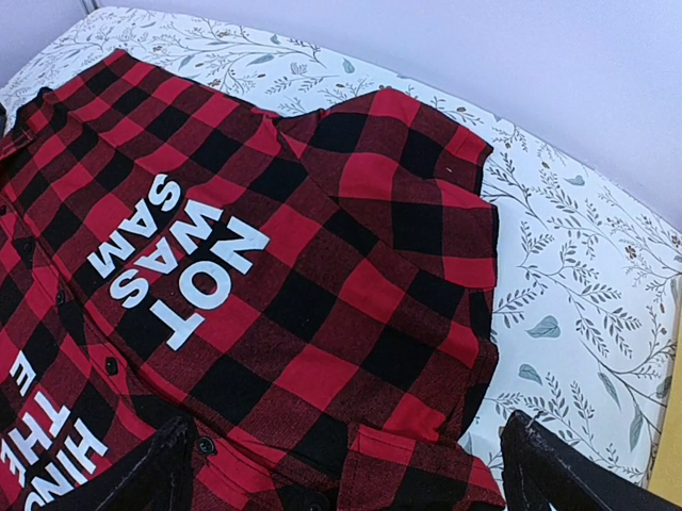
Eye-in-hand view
**Does the spot at pixel (189,374) sit beyond the 0.09 m mark from the camera?**
Yep.

**Between the spot at pixel (310,459) and the spot at pixel (474,311), what's closest to the camera?**
The spot at pixel (310,459).

**What's the distance from my viewpoint to the spot at pixel (119,300), in metres?**
Roughly 0.229 m.

**What depth does the camera see the spot at pixel (443,417) at, in metres?**
Roughly 0.213 m.

**Can you tell how far the spot at pixel (582,381) is from the camera, in metres?**
Roughly 0.227 m.

**How distant is the spot at pixel (443,417) from the spot at pixel (314,327), in metres?**
Roughly 0.104 m.

**What is the distance between the camera and the spot at pixel (314,327), in metres?**
Roughly 0.234 m.

**Give an estimate of the distance between the spot at pixel (310,459) and the spot at pixel (474,311). Give it in metres.**
Roughly 0.151 m.

